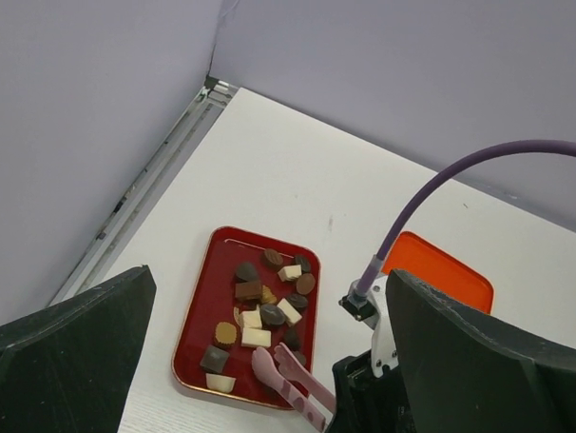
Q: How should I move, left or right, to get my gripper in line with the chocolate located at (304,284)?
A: Right.
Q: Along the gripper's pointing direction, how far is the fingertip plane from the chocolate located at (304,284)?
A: 0.227m more.
